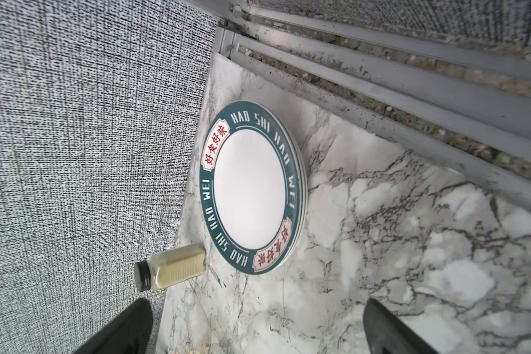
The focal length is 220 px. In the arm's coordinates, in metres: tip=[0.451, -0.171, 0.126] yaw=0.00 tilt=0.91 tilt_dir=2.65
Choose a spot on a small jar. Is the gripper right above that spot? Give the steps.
Small jar: pixel (173, 266)
Spot straight below the gripper: (371, 250)
Gap right in the picture ≈ -0.272 m
Gap up in the picture ≈ -0.084 m
Picture right, in the arm's axes = (cos(yaw), sin(yaw)) = (cos(0.00), sin(0.00)) = (1.000, 0.000)
Picture up, in the arm's axes = (-sin(yaw), cos(yaw)) = (0.000, 1.000)
Move = gap right × picture right + gap up × picture up = -0.272 × (1.000, 0.000) + (-0.084) × (0.000, 1.000) = (-0.272, -0.084) m
Target = tip + move = (0.451, -0.171) + (-0.272, -0.084) = (0.179, -0.255) m
Distance to move = √((-0.272)² + (-0.084)²) = 0.285 m
Lined up (within 0.02 m)? 0.285 ≥ 0.02, so no
